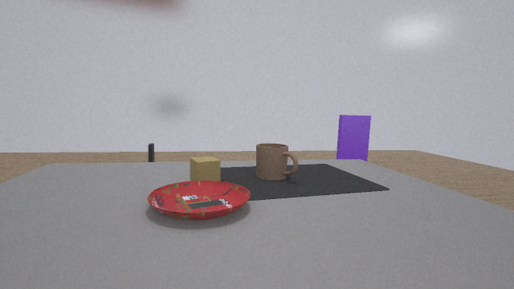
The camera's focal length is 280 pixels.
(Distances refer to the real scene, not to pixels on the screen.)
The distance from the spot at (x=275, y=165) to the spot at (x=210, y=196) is 0.18 m.
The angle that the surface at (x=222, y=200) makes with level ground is 0 degrees.
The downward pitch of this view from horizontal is 8 degrees.
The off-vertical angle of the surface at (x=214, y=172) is 0 degrees.
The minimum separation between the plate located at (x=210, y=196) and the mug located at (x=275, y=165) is 0.12 m.
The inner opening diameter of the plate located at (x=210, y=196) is 0.16 m.
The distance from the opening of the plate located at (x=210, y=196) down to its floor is 0.02 m.
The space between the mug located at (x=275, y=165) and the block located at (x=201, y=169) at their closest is 0.09 m.
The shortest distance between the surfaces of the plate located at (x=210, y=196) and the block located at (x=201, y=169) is 0.03 m.
